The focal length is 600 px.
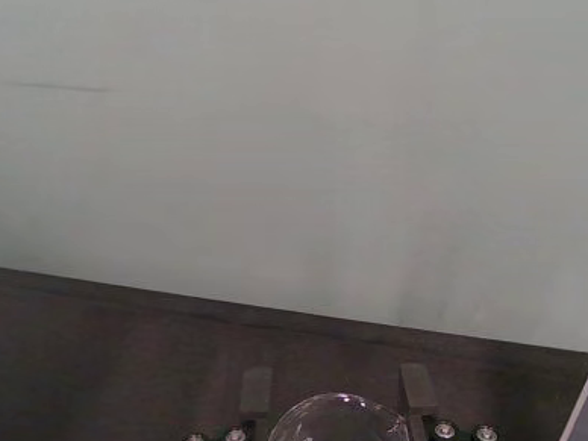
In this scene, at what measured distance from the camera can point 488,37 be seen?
18.35 inches

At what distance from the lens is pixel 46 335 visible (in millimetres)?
305

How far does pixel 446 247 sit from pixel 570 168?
15.0 centimetres

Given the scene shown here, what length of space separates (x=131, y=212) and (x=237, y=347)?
1.353ft

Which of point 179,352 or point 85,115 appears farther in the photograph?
point 85,115

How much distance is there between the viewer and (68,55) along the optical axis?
1.840 feet

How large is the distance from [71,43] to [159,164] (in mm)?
146

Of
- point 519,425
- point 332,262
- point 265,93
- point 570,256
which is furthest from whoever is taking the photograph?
point 332,262

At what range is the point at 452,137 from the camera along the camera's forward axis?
532mm

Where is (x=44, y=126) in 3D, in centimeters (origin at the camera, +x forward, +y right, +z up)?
(62.1, -25.9, 9.8)

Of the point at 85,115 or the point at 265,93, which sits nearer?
the point at 265,93

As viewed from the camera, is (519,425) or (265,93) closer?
(519,425)

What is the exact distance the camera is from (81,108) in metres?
0.598

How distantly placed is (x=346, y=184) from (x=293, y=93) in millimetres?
110

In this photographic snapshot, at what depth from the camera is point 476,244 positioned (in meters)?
0.608

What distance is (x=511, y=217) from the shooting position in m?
0.576

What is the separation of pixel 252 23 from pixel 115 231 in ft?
1.047

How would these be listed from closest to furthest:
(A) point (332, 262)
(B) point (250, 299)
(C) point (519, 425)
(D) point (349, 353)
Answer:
(C) point (519, 425) < (D) point (349, 353) < (A) point (332, 262) < (B) point (250, 299)

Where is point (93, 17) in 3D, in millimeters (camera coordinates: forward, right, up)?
(530, -181, 183)

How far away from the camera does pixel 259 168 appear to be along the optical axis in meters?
0.603

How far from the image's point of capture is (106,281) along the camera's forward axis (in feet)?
2.496

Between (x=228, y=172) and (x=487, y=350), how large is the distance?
37.4 centimetres

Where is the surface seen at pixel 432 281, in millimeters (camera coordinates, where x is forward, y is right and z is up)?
(657, 153, -66)
